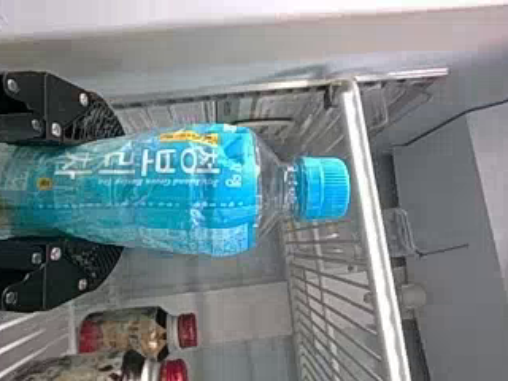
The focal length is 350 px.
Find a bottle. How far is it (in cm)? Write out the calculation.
Pixel: (142, 329)
Edge pixels: (81, 327), (195, 336)
Apparent size = sqrt((195 - 81)^2 + (336 - 327)^2) = 114 px
True size: about 12.6 cm
Distance from the camera = focal length * true size / apparent size = 350 * 12.6 / 114 = 38.7 cm
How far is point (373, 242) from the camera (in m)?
0.233
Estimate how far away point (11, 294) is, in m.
0.108
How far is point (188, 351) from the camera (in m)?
0.543
